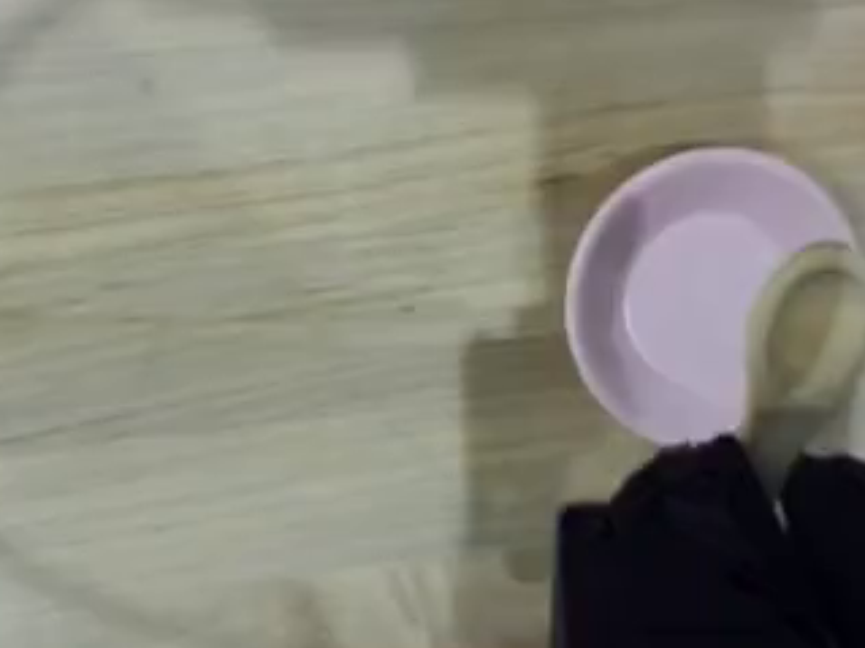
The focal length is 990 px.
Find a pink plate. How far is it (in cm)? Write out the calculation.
Pixel: (692, 234)
Opposite edges: (610, 413), (768, 154)
Apparent size = √((768 - 610)² + (413 - 154)²) = 303 px
True size ≈ 7.7 cm
Distance from the camera = focal length · true size / apparent size = 990 · 7.7 / 303 = 25.2 cm
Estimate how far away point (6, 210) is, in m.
0.24
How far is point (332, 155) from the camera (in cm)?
24.8
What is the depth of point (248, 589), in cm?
27.1
